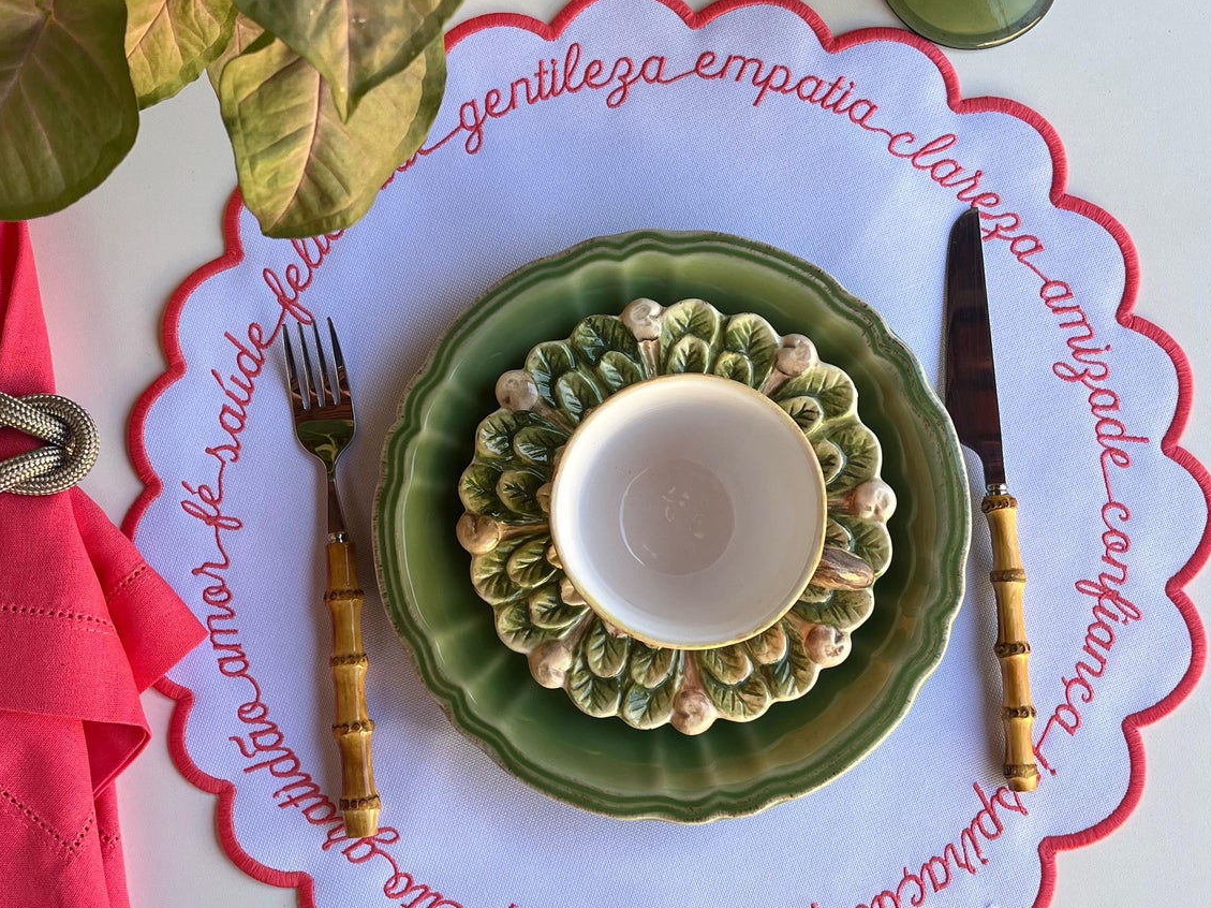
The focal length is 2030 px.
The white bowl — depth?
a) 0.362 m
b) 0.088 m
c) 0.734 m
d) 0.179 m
c) 0.734 m
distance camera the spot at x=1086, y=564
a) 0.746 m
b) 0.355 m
a) 0.746 m
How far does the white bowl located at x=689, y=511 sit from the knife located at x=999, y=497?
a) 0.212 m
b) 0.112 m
b) 0.112 m
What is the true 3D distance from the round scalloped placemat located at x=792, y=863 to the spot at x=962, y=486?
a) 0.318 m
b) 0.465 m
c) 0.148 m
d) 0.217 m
c) 0.148 m
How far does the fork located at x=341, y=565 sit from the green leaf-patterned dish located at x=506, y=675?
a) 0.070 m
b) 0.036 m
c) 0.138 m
a) 0.070 m
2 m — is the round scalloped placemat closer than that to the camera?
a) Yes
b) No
a) Yes
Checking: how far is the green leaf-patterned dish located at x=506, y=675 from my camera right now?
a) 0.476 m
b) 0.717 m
b) 0.717 m
